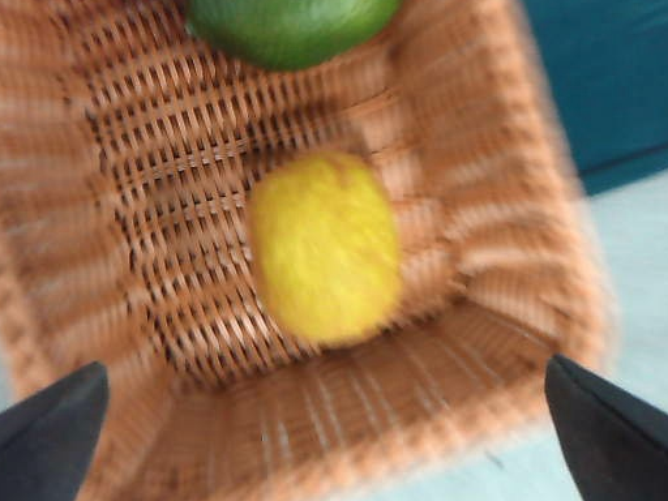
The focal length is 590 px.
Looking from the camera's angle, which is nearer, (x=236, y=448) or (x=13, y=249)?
(x=13, y=249)

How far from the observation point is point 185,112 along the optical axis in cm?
24.7

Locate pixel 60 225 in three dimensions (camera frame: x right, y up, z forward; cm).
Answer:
(-10.1, 0.9, 21.8)

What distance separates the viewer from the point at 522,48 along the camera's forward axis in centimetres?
20.2

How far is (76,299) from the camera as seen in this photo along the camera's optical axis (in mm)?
215

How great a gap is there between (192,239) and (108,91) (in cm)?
7.0

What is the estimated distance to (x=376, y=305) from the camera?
0.209 meters

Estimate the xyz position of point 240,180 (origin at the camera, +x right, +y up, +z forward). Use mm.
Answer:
(-39, 29, 248)

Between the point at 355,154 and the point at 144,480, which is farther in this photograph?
the point at 355,154

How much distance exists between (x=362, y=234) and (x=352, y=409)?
64 millimetres

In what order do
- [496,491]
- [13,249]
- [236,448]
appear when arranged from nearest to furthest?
[13,249] → [236,448] → [496,491]

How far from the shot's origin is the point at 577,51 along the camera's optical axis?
265mm

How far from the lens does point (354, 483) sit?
0.196m

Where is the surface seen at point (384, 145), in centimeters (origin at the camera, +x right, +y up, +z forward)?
(2.2, 4.5, 25.3)

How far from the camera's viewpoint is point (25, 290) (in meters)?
0.195

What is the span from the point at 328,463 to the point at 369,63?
0.160 m

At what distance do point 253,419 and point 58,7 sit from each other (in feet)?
0.606

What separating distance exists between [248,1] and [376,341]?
14.4 centimetres

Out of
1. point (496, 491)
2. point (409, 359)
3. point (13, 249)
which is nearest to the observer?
point (13, 249)

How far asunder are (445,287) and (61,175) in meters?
0.159

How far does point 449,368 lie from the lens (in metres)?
0.224

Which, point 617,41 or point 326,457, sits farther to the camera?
point 617,41

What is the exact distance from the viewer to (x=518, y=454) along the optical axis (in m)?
0.266
